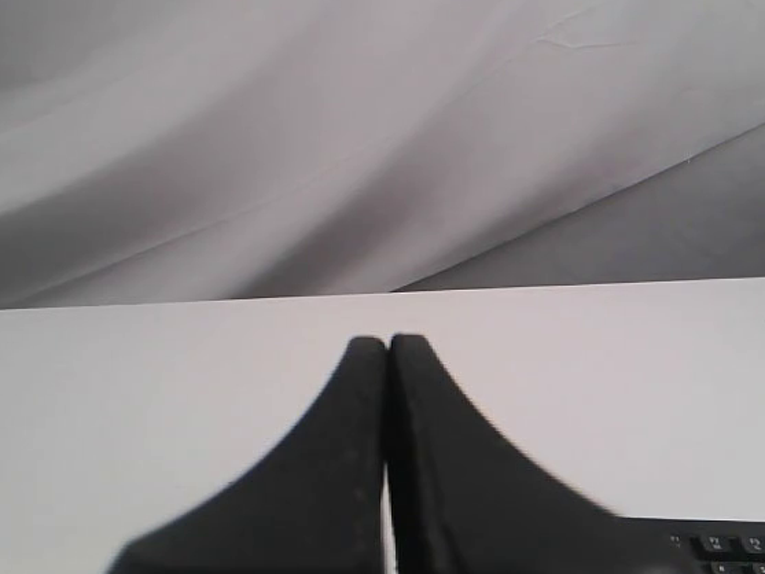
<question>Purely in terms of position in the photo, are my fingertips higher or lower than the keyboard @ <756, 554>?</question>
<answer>higher</answer>
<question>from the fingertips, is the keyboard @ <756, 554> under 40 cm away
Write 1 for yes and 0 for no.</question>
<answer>1</answer>
